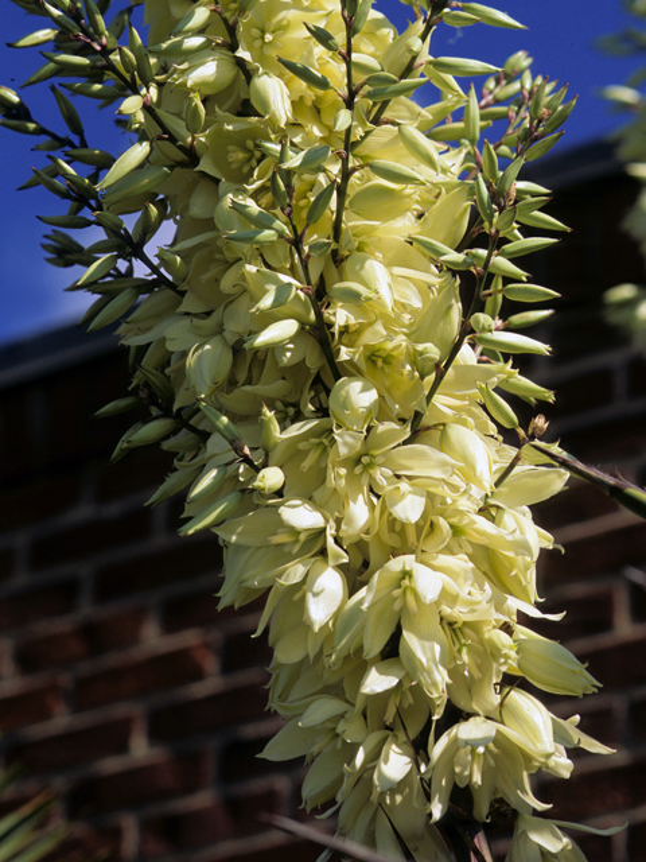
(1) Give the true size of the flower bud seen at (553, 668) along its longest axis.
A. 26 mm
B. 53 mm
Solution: B. 53 mm
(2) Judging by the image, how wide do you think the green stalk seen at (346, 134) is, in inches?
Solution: 0.2 in.
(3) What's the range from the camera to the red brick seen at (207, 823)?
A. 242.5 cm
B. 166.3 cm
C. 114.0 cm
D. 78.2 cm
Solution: B. 166.3 cm
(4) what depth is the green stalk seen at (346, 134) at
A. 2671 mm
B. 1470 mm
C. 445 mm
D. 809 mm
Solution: D. 809 mm
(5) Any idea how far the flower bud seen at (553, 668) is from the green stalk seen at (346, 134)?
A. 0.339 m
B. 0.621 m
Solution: A. 0.339 m
